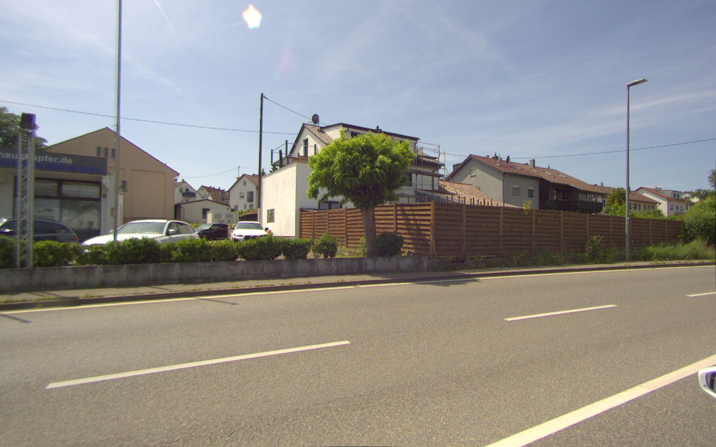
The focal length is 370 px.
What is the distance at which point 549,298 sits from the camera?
782 cm

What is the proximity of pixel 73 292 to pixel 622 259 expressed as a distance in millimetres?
18895

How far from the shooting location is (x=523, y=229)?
14426 mm

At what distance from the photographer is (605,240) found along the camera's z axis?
56.7 ft

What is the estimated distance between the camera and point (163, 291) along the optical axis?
24.1 ft

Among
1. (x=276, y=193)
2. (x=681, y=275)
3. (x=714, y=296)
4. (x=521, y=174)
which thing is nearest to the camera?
(x=714, y=296)

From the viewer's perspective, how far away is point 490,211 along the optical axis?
1350 cm

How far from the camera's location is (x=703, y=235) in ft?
69.3

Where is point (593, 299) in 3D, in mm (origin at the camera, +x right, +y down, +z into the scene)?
(4861, 1477, 7661)

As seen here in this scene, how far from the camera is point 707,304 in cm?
743

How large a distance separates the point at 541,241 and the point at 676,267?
5018 mm

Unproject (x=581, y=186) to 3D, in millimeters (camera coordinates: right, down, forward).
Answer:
(26561, -4618, 44164)

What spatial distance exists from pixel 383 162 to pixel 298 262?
3626 mm

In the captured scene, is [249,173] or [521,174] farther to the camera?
[249,173]

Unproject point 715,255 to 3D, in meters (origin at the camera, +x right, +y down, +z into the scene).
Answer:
(19.08, 1.51, 19.76)

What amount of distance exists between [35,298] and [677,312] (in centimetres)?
1143

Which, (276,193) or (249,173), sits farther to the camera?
(249,173)

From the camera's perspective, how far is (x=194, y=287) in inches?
305

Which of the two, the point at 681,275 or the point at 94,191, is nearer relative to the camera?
the point at 681,275

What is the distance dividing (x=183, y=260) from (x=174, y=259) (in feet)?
0.74

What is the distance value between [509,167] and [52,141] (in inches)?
2081

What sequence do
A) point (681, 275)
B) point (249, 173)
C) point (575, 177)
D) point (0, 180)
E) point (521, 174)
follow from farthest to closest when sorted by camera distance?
point (249, 173) > point (575, 177) > point (521, 174) > point (0, 180) > point (681, 275)

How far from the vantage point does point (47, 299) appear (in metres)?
6.49
